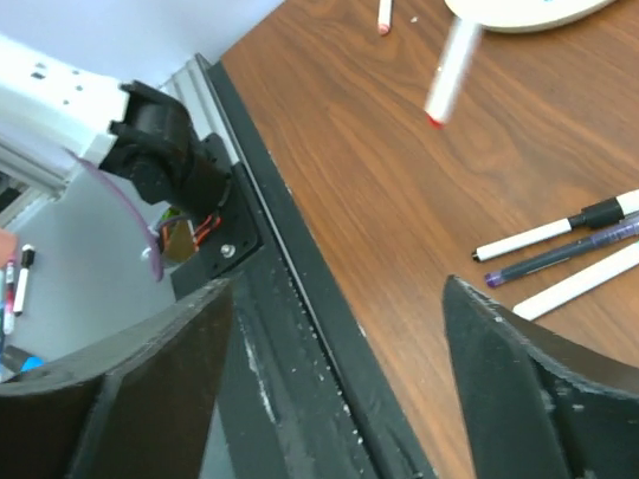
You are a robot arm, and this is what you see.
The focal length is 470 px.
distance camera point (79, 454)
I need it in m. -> around 0.066 m
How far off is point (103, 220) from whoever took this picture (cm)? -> around 64.4 cm
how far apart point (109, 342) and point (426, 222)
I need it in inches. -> around 12.7 in
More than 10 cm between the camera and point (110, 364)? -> no
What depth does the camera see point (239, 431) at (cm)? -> around 39.2 cm
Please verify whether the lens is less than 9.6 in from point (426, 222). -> no
